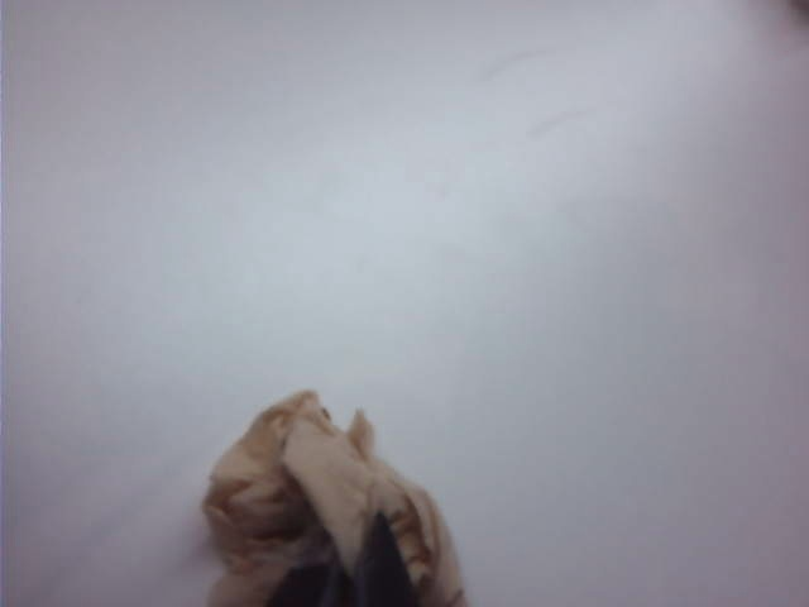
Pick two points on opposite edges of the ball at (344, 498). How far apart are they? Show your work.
True size ≈ 4.9 cm
Endpoints: (204, 498), (432, 498)
Apparent size = 432 − 204 = 228 px
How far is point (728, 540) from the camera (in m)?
0.156
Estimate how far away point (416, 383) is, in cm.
14.8
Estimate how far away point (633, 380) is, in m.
0.171
